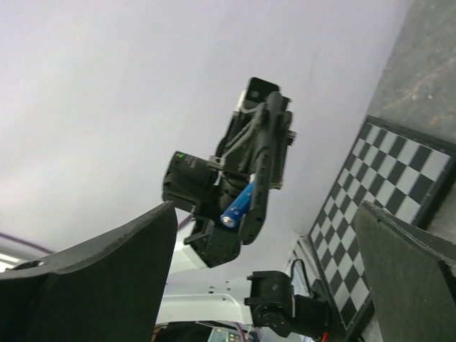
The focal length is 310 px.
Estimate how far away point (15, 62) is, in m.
0.695
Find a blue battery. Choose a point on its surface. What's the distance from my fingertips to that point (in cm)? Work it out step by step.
Where the fingertips would meet: pixel (265, 206), depth ≈ 15.0 cm
Blue battery: pixel (231, 216), depth ≈ 18.8 cm
Forward = object depth - fingertip depth = 18.8 - 15.0 = 3.8 cm
Right of the fingertips ≈ -2.1 cm
Down from the fingertips ≈ 1.1 cm
Total distance = √(forward² + right² + down²) = √(3.8² + (-2.1)² + 1.1²) = 4.5 cm
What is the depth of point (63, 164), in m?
0.746
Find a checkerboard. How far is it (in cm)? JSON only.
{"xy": [402, 167], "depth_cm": 46.4}
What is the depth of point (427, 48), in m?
0.565
